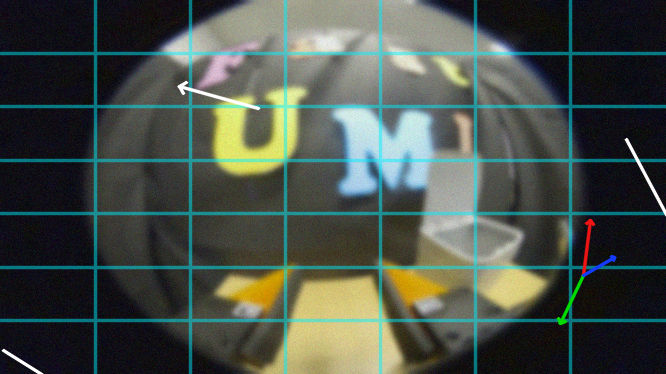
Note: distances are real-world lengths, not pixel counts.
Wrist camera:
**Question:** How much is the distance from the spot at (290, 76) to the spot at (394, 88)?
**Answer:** 36.2 cm

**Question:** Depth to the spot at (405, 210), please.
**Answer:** 49.7 cm

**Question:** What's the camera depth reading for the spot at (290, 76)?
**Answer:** 41.8 cm

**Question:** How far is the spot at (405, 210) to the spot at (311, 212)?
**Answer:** 29.5 cm

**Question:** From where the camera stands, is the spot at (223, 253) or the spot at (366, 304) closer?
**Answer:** the spot at (366, 304)

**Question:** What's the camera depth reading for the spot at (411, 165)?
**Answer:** 48.2 cm

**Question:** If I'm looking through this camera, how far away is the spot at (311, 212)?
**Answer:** 49.2 cm

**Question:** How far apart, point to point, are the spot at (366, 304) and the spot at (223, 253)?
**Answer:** 54.7 cm

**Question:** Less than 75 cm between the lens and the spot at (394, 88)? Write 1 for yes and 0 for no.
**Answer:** 1

